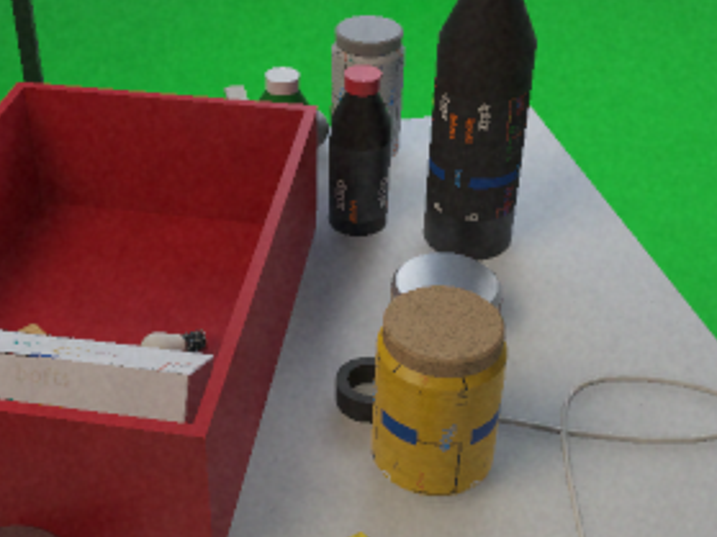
Query: does the bottle at pixel (361, 155) sit closer to the lens than the jar at pixel (438, 389) does
(Y/N)
Result: N
Query: From the camera's viewpoint, is the point at (636, 170) closer in than the point at (263, 504)? (Y/N)
Result: N
Query: How far is the point at (651, 204) from where the picture was taken? A rough figure will do.
Result: 274 cm
Query: How far does the point at (96, 520) lie from the point of view of this shot? A rough figure will do.
Result: 64 cm
Query: Calculate the distance from the point at (651, 204) to the bottle at pixel (361, 155). A rough figure will do.
Result: 197 cm
Query: How far away does the point at (145, 458) sit from the point where this was shot? A rough figure will do.
Result: 60 cm
Query: What distance separates the point at (674, 211) from the camera? A rough figure will do.
Result: 271 cm
Query: What distance separates the point at (201, 286) from the camera? A rough figure will do.
Result: 88 cm
